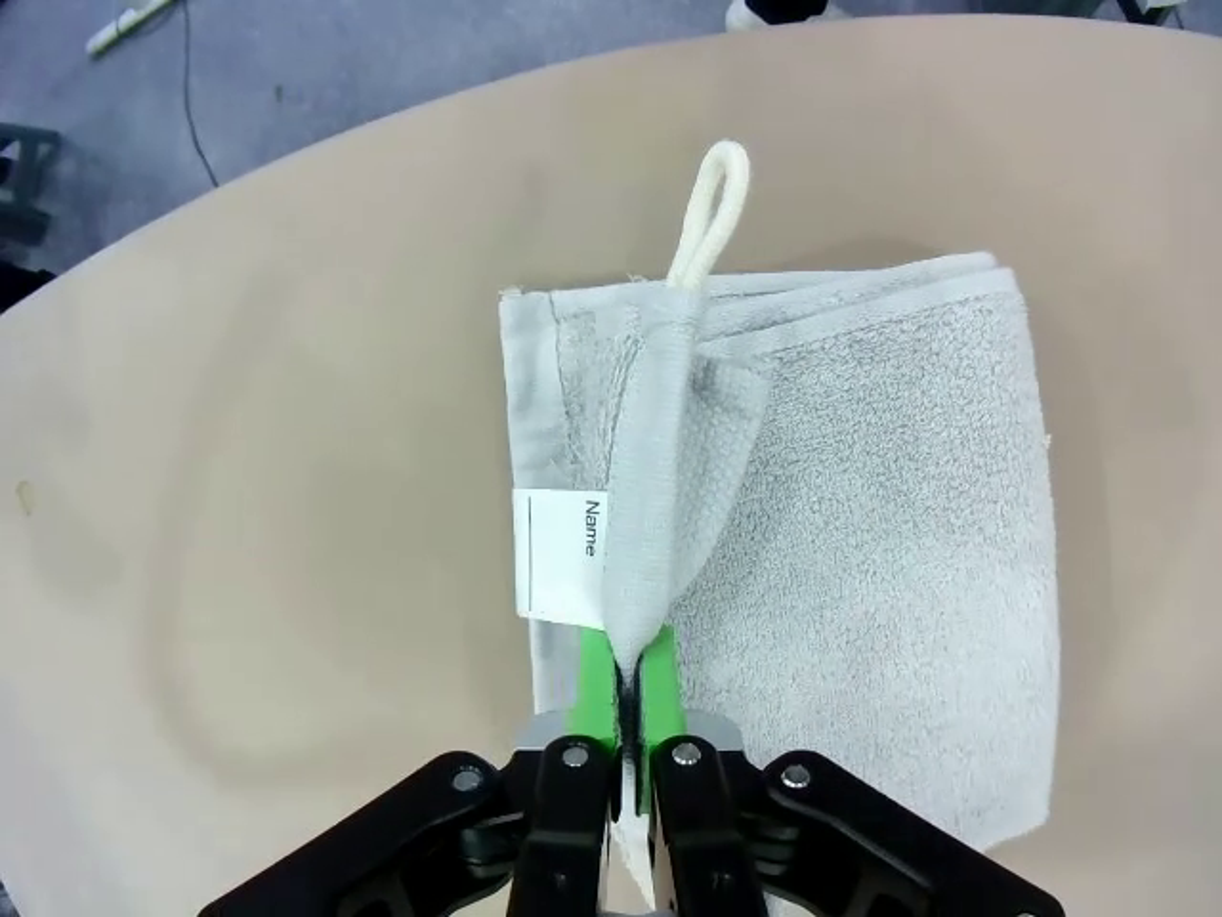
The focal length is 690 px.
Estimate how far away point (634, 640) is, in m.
0.13
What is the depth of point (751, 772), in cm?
9.8
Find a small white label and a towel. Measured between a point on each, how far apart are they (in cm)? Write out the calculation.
Small white label: at (558, 524), depth: about 14.2 cm
Towel: at (842, 491), depth: about 17.6 cm
Gap across the image: about 7.2 cm
Depth gap = 17.6 - 14.2 = 3.4 cm
Total distance = sqrt(gap across the image^2 + depth gap^2) = sqrt(7.2^2 + 3.4^2) = 8.0 cm
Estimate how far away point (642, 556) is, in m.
0.14
